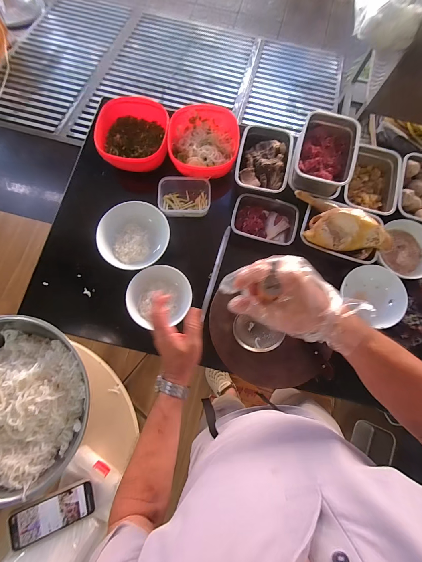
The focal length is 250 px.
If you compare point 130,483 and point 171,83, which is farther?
point 171,83

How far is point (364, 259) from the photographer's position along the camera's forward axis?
64.6 centimetres

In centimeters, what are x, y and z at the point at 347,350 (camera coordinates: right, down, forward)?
(17.9, 9.1, 32.2)

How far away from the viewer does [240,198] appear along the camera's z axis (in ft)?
2.34

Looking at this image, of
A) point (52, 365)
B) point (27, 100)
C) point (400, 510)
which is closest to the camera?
point (400, 510)

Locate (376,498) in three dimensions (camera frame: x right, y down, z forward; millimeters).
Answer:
(139, 181, 206)

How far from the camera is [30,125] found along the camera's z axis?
1622 millimetres

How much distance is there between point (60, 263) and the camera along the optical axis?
728 mm

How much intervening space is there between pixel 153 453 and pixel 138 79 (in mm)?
2366

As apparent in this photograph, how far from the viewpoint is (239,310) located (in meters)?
0.32

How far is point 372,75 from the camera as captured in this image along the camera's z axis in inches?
52.71

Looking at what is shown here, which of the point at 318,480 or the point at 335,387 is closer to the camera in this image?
the point at 318,480

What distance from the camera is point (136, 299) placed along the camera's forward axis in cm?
65.9

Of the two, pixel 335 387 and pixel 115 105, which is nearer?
pixel 335 387

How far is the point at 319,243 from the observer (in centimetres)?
64.1

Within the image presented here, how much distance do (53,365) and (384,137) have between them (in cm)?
207.0

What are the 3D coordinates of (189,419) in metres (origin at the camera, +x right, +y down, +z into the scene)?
(-0.109, 0.690, 1.229)

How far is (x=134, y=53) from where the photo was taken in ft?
6.33

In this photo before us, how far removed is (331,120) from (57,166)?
172.7 centimetres

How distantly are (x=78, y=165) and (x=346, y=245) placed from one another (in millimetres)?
846

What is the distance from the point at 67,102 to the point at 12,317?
6.070ft

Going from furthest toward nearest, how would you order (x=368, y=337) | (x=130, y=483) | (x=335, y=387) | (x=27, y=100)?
(x=27, y=100), (x=335, y=387), (x=130, y=483), (x=368, y=337)

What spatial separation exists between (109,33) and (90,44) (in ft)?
0.65
